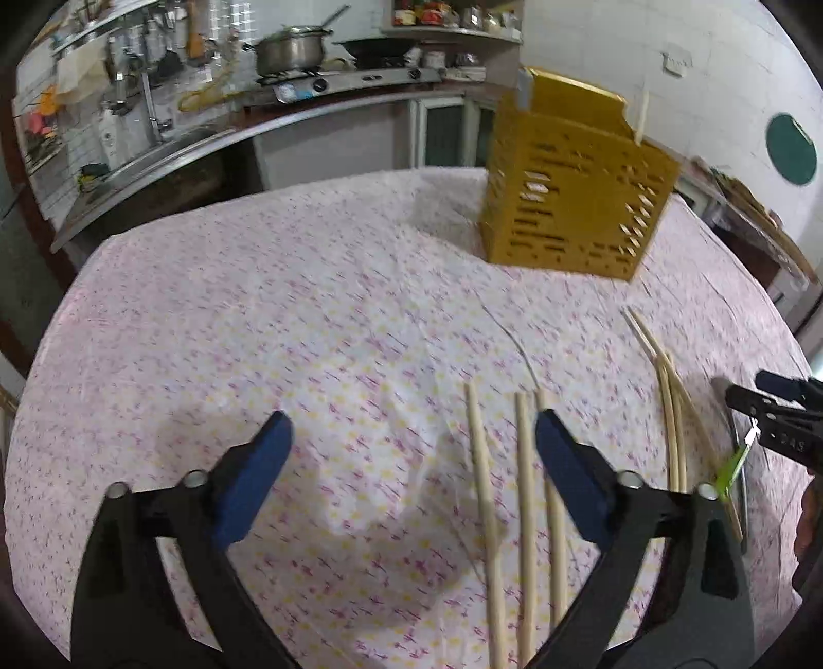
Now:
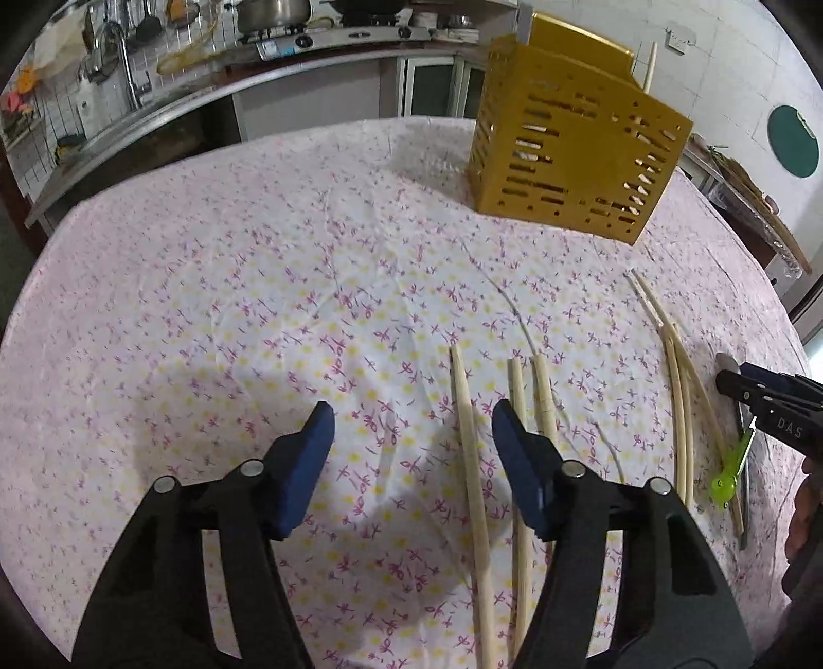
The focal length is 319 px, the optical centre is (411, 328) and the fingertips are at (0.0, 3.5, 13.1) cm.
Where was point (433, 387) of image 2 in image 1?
[452, 417]
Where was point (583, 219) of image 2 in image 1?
[582, 263]
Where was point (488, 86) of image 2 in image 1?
[497, 141]
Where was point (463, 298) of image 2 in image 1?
[476, 342]
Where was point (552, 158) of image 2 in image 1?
[552, 211]
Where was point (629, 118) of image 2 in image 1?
[621, 168]
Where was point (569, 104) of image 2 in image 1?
[566, 162]
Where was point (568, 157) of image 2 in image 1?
[567, 209]
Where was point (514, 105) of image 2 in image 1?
[518, 166]
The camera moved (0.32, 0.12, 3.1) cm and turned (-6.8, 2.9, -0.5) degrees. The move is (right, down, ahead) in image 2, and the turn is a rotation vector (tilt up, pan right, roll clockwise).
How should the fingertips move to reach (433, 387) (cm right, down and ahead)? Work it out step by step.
Same point in image 1: (452, 417)
Lens distortion: too large to triangulate
Depth ≈ 14.2 cm
Right of the camera = (x - centre x) * depth / focal length = (433 - 411) * 14.2 / 319 = 1.0 cm
Down from the camera = (y - centre y) * depth / focal length = (387 - 328) * 14.2 / 319 = 2.6 cm
Offset = (right, down, depth) - fingertips = (1.0, 2.6, 14.2) - (0.0, 3.5, 13.1) = (1.0, -0.9, 1.1) cm
Would the fingertips close on that exact spot? maybe
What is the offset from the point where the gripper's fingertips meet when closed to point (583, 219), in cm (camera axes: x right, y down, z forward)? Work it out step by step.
Same point in image 1: (582, 263)
Lens distortion: too large to triangulate
Depth ≈ 21.4 cm
Right of the camera ≈ 13.5 cm
Down from the camera ≈ -8.5 cm
Offset = (right, down, depth) - fingertips = (13.5, -8.5, 21.4) - (0.0, 3.5, 13.1) = (13.5, -12.0, 8.3) cm
Would the fingertips close on that exact spot? no
